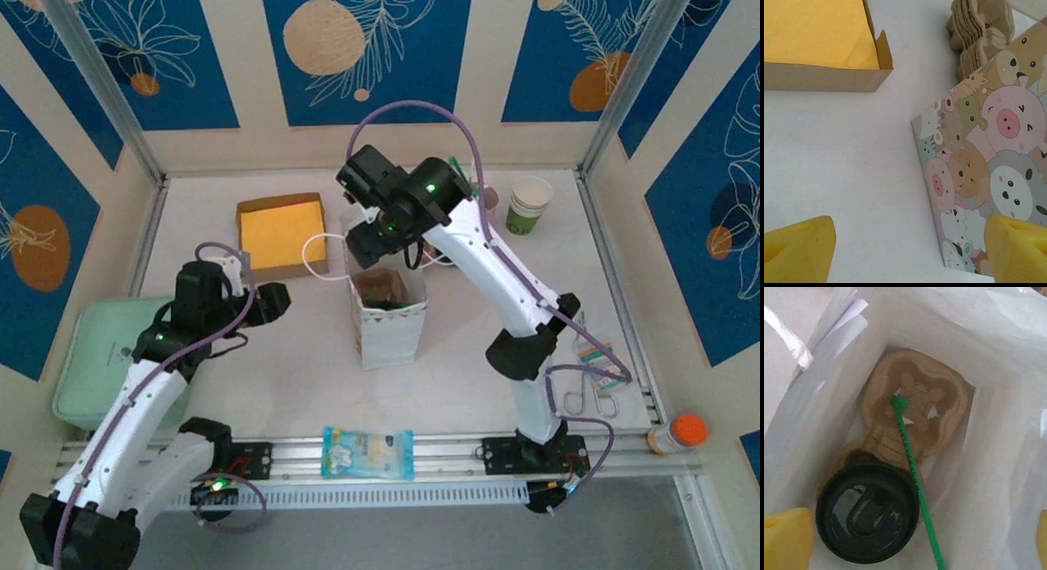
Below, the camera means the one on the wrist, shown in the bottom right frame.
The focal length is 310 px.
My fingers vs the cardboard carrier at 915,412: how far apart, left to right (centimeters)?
left by 1.1 cm

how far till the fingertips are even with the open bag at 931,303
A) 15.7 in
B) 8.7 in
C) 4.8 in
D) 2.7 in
C

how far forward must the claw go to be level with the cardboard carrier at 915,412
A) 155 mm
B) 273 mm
B

